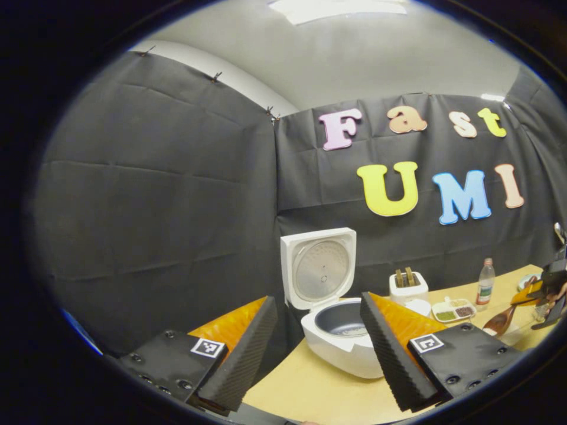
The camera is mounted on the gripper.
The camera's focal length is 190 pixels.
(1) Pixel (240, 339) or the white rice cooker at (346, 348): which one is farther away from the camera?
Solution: The white rice cooker at (346, 348).
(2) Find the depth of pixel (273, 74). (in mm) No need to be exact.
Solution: Around 2234 mm.
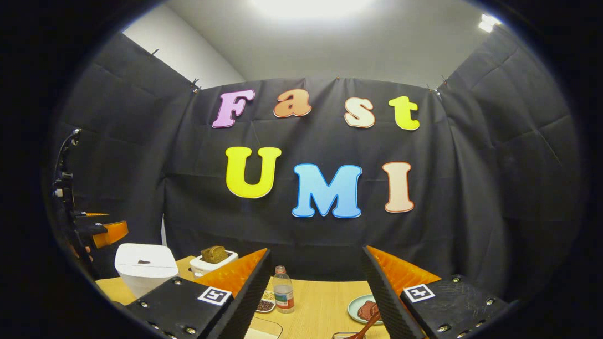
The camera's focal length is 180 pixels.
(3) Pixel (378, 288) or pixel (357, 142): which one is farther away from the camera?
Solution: Pixel (357, 142).
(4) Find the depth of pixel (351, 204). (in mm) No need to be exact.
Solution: Around 877 mm.
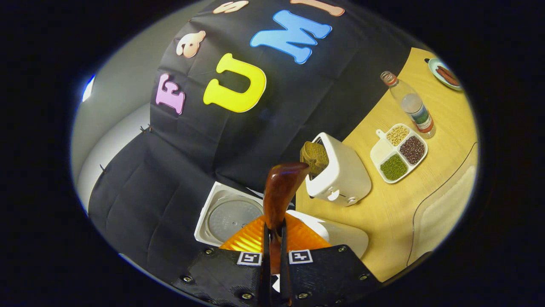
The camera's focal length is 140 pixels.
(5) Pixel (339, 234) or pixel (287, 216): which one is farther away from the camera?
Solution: Pixel (339, 234).
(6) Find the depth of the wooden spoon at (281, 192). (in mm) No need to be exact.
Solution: Around 92 mm.
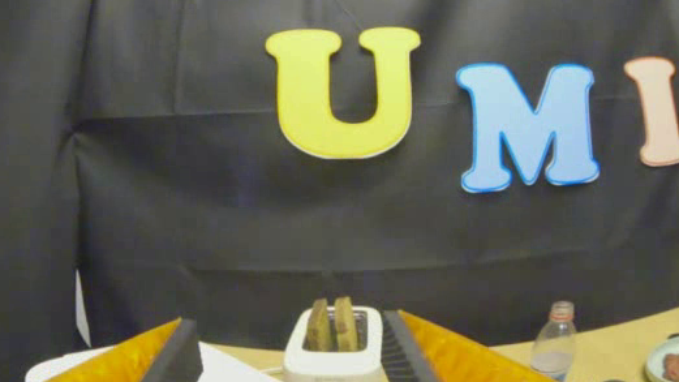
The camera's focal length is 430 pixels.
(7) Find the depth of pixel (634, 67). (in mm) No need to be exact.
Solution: Around 825 mm.
